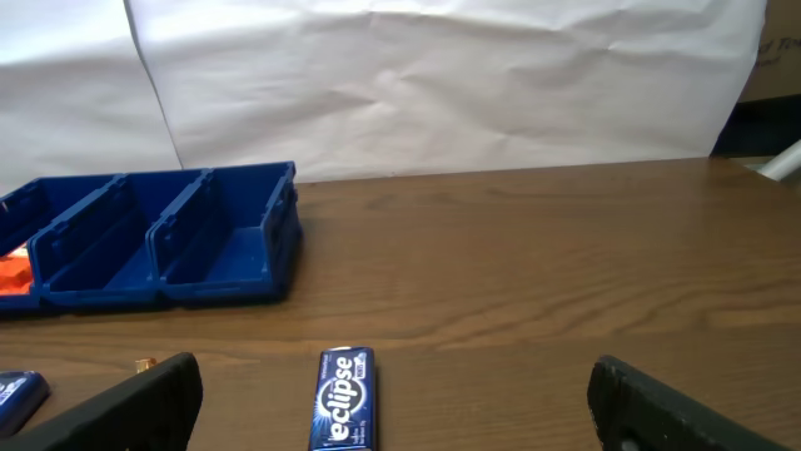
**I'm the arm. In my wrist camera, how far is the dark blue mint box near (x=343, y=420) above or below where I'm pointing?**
down: 14.6 centimetres

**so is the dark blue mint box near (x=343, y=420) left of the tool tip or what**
yes

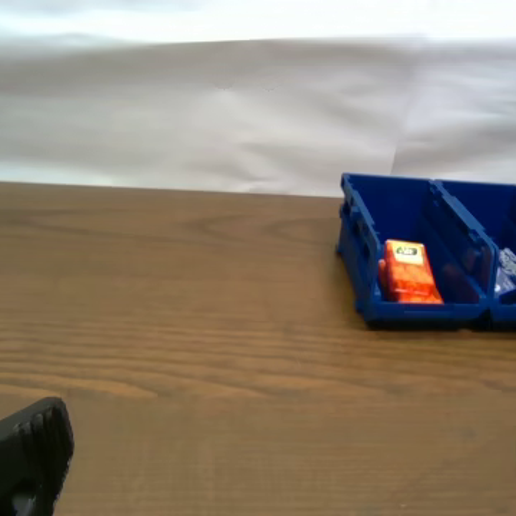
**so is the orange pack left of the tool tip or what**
no

